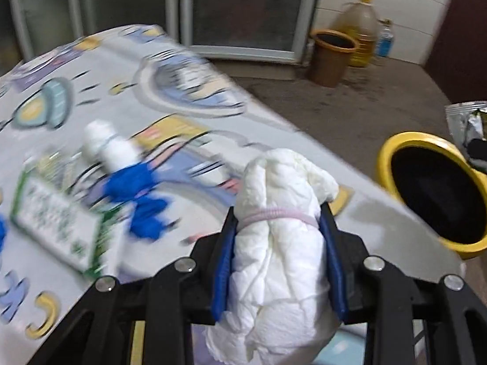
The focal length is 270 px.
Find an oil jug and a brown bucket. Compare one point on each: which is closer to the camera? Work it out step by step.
Oil jug: at (360, 27), depth ~ 159.0 cm
Brown bucket: at (329, 55), depth ~ 134.5 cm
Compare the depths: 134.5 < 159.0
Closer to the camera: brown bucket
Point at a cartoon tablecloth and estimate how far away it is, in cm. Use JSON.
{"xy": [59, 121], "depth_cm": 31.1}
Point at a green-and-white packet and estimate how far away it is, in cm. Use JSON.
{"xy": [54, 222], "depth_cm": 17.6}
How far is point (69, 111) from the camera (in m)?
0.33
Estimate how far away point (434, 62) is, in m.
1.87
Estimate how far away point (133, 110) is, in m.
0.35
